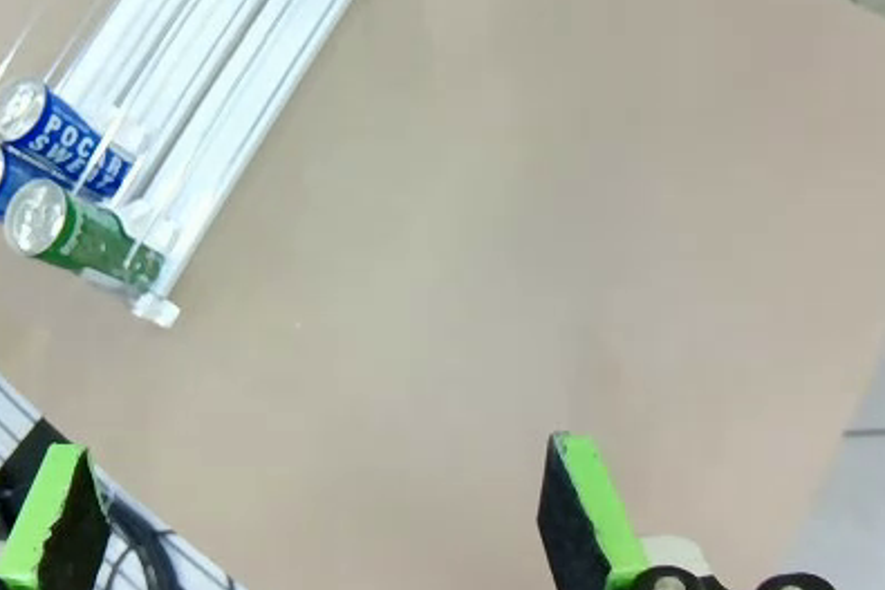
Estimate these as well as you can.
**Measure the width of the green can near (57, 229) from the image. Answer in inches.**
1.8

